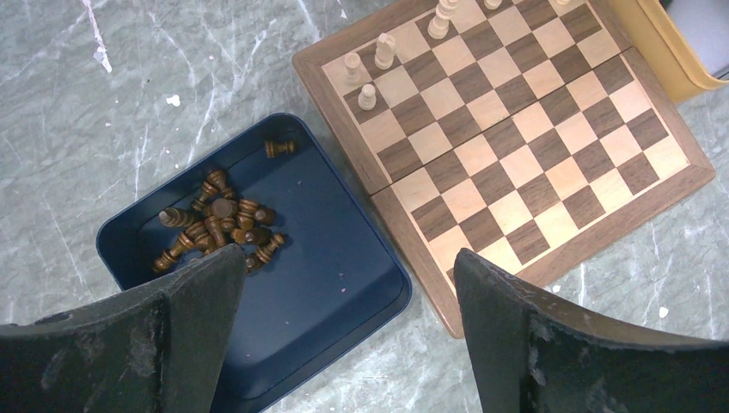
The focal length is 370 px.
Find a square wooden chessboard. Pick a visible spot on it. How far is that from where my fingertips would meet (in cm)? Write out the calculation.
Where the fingertips would meet: pixel (348, 252), depth ≈ 14.9 cm
Square wooden chessboard: pixel (523, 150), depth ≈ 33.1 cm
Ahead = object depth − fingertip depth = 33.1 − 14.9 = 18.2 cm
Right of the fingertips ≈ 14.9 cm
Down from the fingertips ≈ -7.0 cm
Distance = √(ahead² + right² + down²) = √(18.2² + 14.9² + (-7.0)²) = 24.5 cm
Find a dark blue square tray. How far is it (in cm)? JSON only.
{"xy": [330, 290], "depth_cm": 33.5}
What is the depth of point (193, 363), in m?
0.105
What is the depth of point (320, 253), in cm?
33.8
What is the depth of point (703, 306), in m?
0.353
